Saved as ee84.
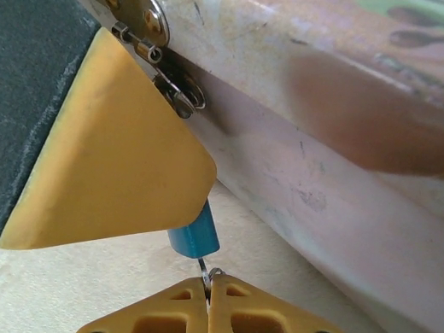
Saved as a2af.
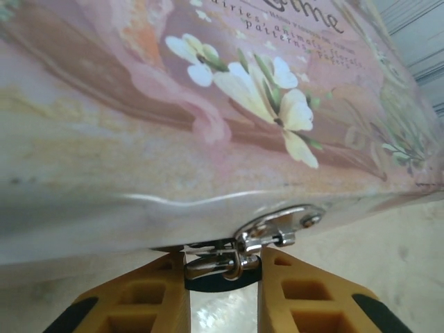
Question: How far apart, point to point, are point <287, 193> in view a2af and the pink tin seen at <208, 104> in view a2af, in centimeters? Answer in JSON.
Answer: {"value_cm": 2.3}

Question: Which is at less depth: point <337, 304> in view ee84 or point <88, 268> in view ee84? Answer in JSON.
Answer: {"value": "point <337, 304> in view ee84"}

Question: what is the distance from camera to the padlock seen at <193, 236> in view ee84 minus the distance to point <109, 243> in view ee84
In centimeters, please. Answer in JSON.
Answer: {"value_cm": -7.1}

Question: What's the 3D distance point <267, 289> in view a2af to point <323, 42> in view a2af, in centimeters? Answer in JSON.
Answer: {"value_cm": 7.2}

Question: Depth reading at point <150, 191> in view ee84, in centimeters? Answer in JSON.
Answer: {"value_cm": 6.0}

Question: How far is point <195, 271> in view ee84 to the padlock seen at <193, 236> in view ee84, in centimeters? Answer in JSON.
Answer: {"value_cm": 6.1}

